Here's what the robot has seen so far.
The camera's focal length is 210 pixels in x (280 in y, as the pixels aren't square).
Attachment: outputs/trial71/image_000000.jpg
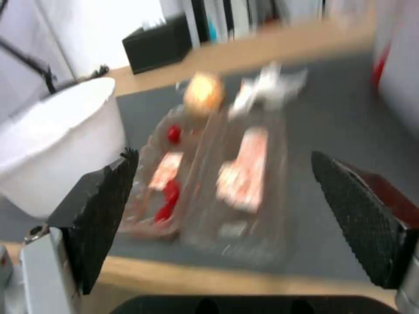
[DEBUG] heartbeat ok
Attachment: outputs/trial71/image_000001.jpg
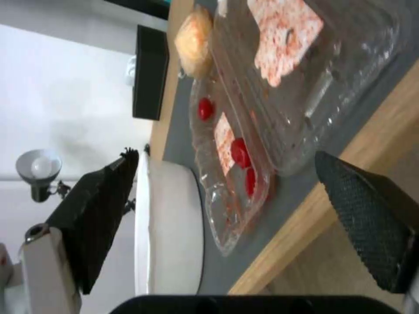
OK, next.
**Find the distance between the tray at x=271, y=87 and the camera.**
About 8.3 inches.

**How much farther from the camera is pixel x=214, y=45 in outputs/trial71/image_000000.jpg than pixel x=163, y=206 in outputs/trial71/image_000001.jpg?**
16.4 inches.

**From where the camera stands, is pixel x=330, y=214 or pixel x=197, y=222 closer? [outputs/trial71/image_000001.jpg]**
Pixel x=330, y=214.

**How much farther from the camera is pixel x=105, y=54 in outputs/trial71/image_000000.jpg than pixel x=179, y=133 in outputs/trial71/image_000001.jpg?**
15.7 inches.

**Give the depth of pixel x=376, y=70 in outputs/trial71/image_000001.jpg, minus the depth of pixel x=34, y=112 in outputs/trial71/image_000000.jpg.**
-12.0 inches.

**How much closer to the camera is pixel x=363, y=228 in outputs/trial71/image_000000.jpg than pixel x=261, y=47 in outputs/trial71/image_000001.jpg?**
5.1 inches.

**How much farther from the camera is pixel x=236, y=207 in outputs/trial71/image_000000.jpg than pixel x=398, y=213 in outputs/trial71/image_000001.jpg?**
7.3 inches.

